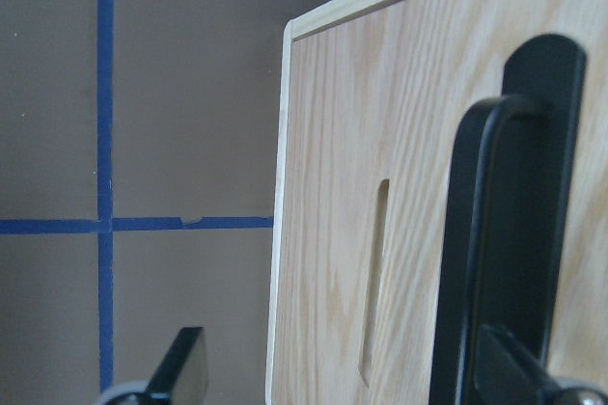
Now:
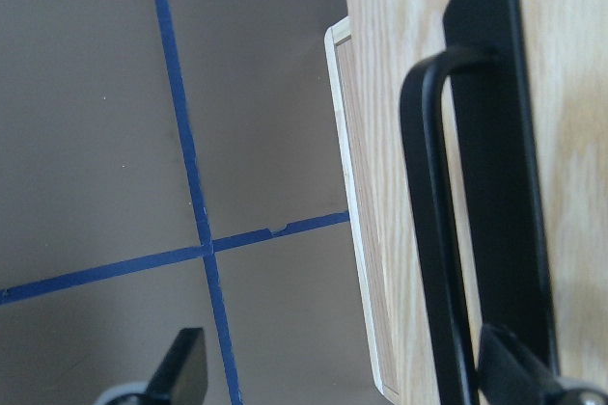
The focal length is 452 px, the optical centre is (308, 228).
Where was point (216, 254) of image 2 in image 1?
[114, 233]
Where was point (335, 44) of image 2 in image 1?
[292, 39]
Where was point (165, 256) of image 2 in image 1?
[53, 224]
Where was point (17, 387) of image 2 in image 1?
out of view
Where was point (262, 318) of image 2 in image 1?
[154, 312]
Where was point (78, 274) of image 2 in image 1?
out of view
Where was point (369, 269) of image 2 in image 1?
[280, 282]
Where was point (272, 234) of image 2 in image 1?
[183, 225]
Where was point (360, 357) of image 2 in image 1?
[255, 370]
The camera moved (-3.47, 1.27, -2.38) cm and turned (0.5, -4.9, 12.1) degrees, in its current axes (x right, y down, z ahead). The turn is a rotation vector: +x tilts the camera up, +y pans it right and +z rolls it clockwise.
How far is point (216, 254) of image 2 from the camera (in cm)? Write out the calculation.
In image 1: (114, 233)
Lens distortion: small
With the camera's turn undone = (114, 233) rotated by (-0.5, 4.9, -12.1) degrees = (163, 272)
Disparity in x = 163 - 216 = -53 px
Pixels from centre = 163 - 308 = -145 px
Depth = (focal length · move right - pixels from centre · move ahead) / disparity = (452 · (-3.47) - (-145) · (-2.38)) / (-53) = (-1568.44 - 345.1) / (-53) = -1913.54 / (-53) = 36.1 cm
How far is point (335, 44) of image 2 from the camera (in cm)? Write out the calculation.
In image 1: (292, 39)
Lens distortion: small
With the camera's turn undone = (292, 39) rotated by (-0.5, 4.9, -12.1) degrees = (292, 48)
Disparity in x = 292 - 335 = -43 px
Pixels from centre = 292 - 308 = -16 px
Depth = (focal length · move right - pixels from centre · move ahead) / disparity = (452 · (-3.47) - (-16) · (-2.38)) / (-43) = (-1568.44 - 38.08) / (-43) = -1606.52 / (-43) = 37.4 cm
